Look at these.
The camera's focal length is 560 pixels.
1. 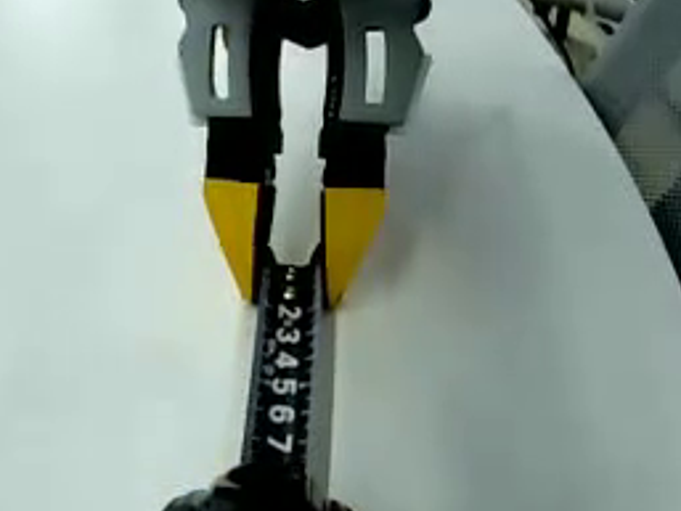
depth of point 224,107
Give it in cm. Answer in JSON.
{"result_cm": 19.1}
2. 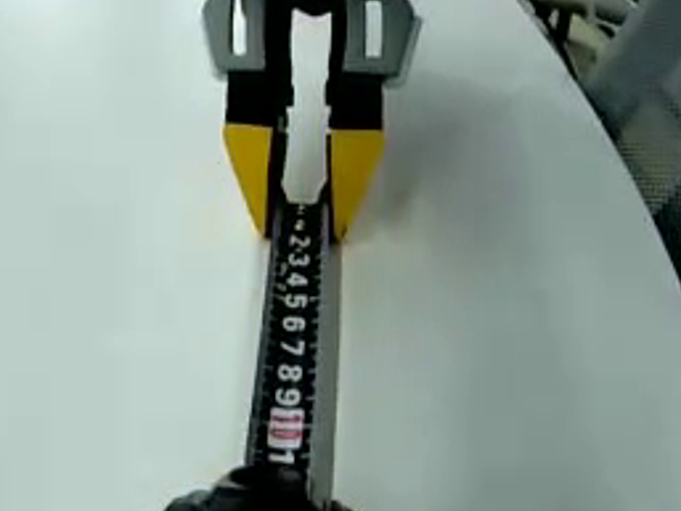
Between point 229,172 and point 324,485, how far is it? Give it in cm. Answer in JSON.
{"result_cm": 16.5}
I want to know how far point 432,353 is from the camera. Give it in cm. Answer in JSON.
{"result_cm": 20.9}
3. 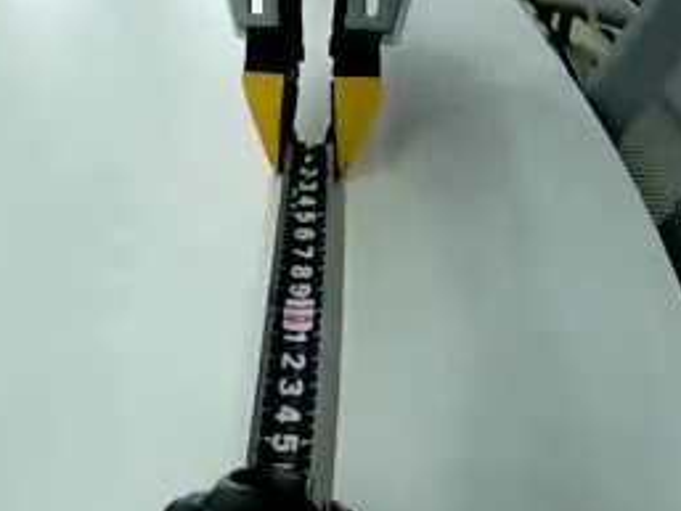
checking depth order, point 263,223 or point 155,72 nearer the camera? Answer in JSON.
{"result": "point 263,223"}
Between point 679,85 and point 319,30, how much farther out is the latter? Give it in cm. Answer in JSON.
{"result_cm": 9.4}
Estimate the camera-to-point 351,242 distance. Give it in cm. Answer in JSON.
{"result_cm": 24.7}
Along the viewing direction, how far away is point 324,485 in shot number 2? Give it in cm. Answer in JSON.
{"result_cm": 16.9}
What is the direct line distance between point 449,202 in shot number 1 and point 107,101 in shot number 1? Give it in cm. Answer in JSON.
{"result_cm": 21.7}
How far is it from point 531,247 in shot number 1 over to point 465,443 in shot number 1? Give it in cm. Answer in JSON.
{"result_cm": 10.6}
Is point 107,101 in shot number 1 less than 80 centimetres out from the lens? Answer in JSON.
{"result": true}
